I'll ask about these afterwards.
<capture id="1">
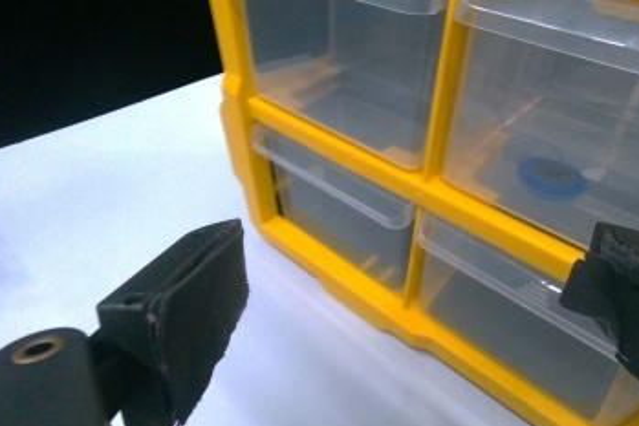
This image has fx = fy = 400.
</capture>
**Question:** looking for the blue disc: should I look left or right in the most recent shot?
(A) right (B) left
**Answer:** A

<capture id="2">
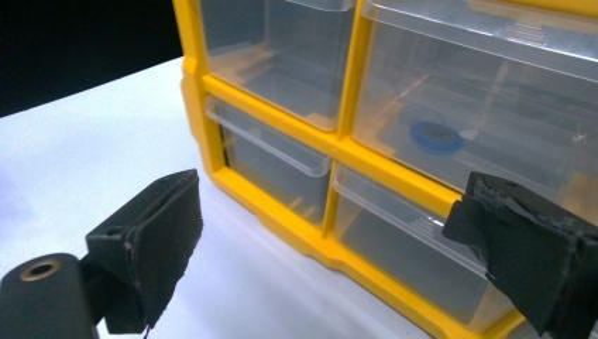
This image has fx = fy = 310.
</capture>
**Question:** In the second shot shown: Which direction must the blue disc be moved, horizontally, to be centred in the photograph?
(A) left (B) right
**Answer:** A

